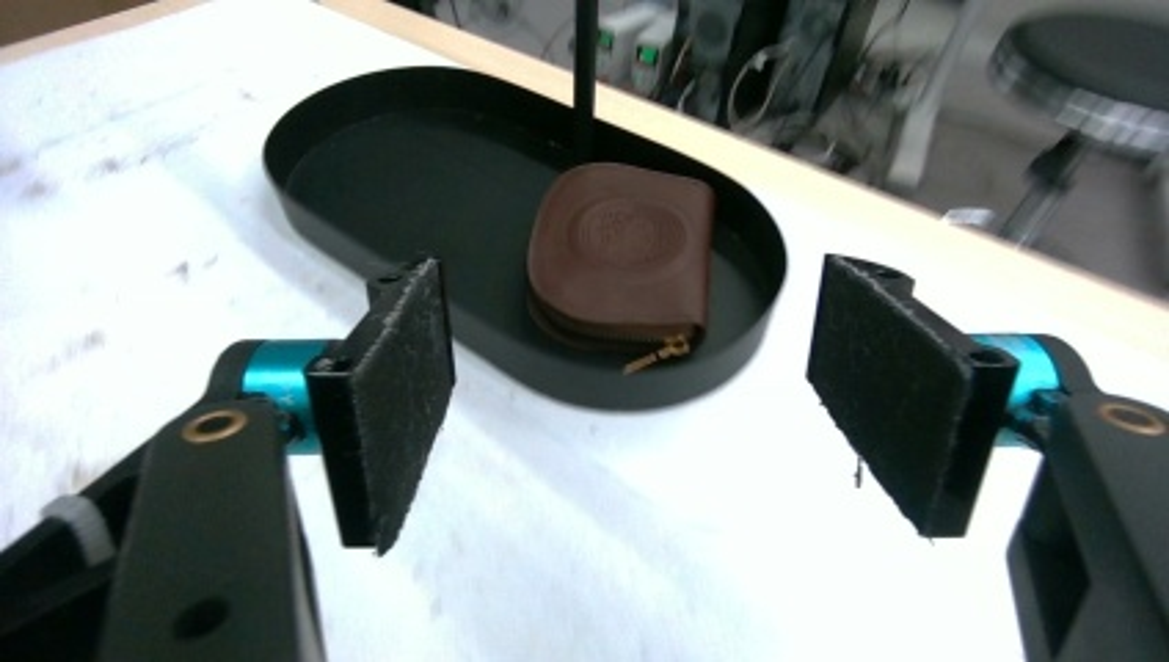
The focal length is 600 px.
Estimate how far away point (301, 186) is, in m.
0.345
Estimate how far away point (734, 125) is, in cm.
157.1
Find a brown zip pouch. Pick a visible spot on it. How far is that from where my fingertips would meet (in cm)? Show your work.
Where the fingertips would meet: at (631, 365), depth ~ 11.2 cm
Brown zip pouch: at (621, 255), depth ~ 27.3 cm
Forward = object depth - fingertip depth = 27.3 - 11.2 = 16.1 cm
Right of the fingertips ~ 0.8 cm
Down from the fingertips ~ -4.1 cm
Total distance = sqrt(forward**2 + right**2 + down**2) = sqrt(16.1**2 + 0.8**2 + (-4.1)**2) = 16.6 cm
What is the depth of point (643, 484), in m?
0.230
